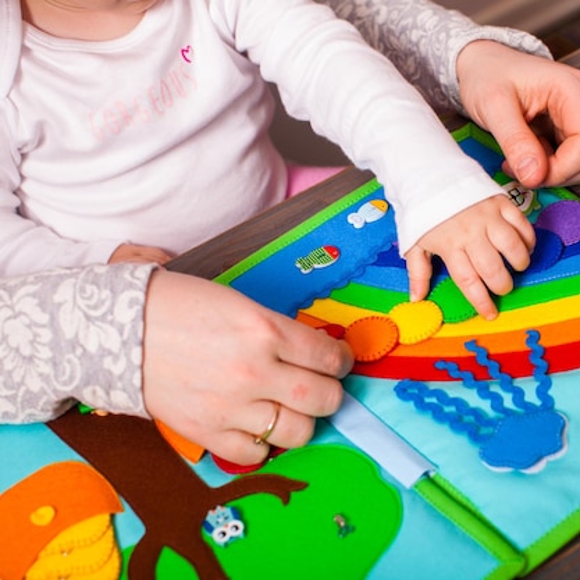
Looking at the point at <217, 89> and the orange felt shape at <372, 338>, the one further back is the point at <217, 89>.
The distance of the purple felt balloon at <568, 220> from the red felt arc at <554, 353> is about 94 millimetres.
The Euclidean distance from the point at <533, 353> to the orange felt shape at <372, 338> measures 85 millimetres.
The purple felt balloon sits 705 millimetres from the camera.
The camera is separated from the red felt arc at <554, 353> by 644 millimetres.
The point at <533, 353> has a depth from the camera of 643 millimetres.
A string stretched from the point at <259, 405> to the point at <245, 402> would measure 7 millimetres.
